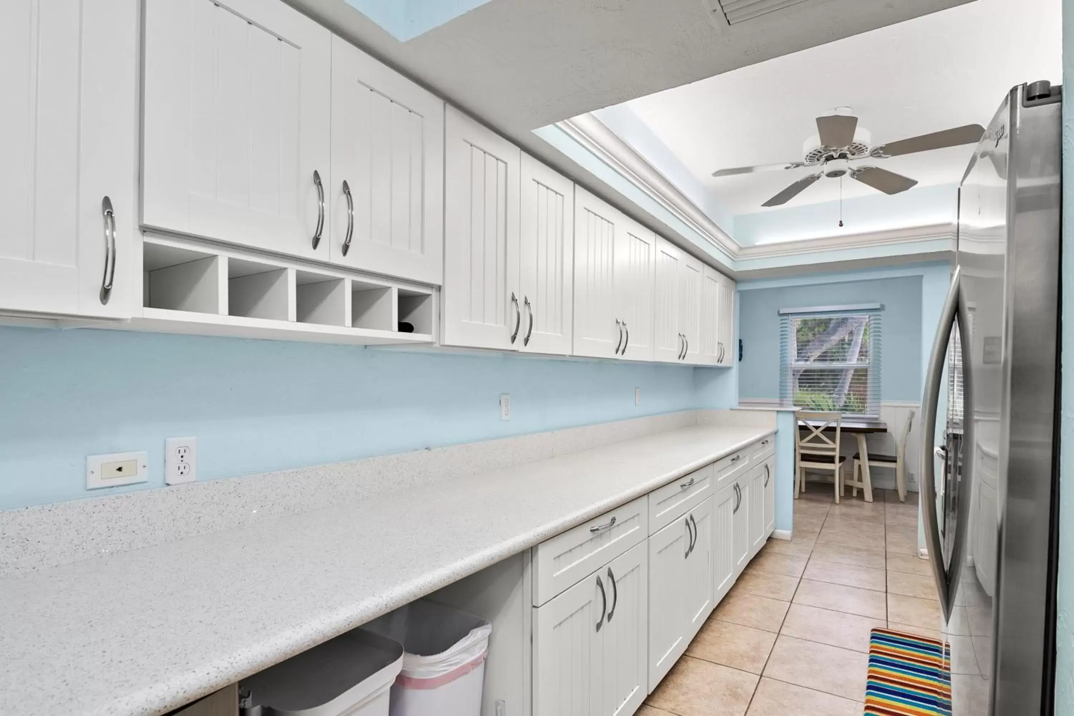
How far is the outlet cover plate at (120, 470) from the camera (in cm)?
126.3
